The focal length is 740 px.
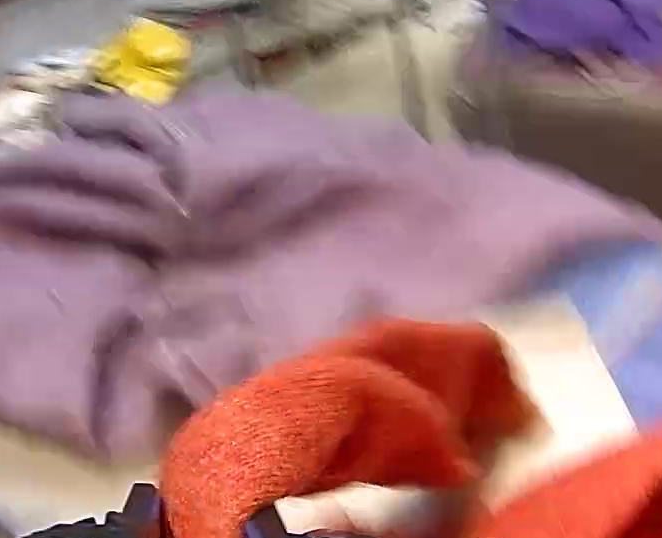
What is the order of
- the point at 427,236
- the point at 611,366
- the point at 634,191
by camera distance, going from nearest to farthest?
1. the point at 611,366
2. the point at 427,236
3. the point at 634,191

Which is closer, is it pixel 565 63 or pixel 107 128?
pixel 107 128

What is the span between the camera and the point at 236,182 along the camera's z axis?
1.714ft

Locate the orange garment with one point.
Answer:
[258,466]

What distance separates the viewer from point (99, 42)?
9.228 ft

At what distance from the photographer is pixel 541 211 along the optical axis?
498 millimetres

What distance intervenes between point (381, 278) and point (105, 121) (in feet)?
0.814

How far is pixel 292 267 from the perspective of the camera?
0.479 metres

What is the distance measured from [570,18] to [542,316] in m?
0.633

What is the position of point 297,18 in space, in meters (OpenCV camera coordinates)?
(-0.132, -1.169, 3.328)

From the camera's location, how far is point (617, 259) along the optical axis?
0.478m

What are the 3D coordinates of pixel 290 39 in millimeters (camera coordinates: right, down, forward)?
(-165, -1053, 3291)

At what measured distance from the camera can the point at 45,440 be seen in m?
0.396

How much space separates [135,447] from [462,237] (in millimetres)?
252

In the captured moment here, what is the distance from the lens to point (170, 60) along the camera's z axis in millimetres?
2586

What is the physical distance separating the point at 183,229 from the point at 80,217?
0.073 m

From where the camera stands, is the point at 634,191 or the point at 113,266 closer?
the point at 113,266

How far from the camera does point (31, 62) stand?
8.475 ft
